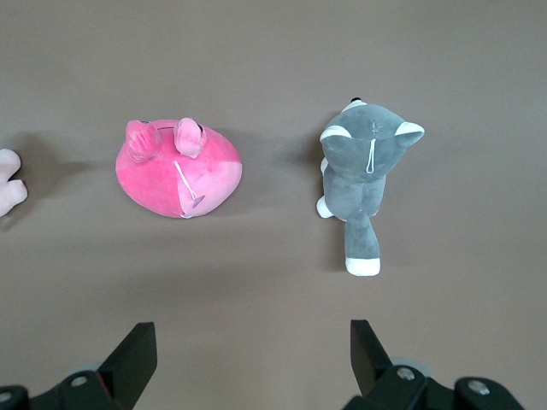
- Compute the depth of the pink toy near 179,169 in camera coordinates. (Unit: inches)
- Seen from the camera, the pink toy near 179,169 lies at a depth of 17.6 in.
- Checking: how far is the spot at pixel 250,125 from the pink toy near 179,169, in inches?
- The Euclidean distance from the spot at pixel 250,125 to the pink toy near 179,169 measures 7.5 in.
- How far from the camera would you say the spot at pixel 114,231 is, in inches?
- The spot at pixel 114,231 has a depth from the camera of 23.7 in.
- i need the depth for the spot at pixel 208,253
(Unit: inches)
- The distance between the camera and the spot at pixel 208,253 comes out to 24.0 in.
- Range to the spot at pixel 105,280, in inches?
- The distance between the camera and the spot at pixel 105,280 comes out to 24.0 in.
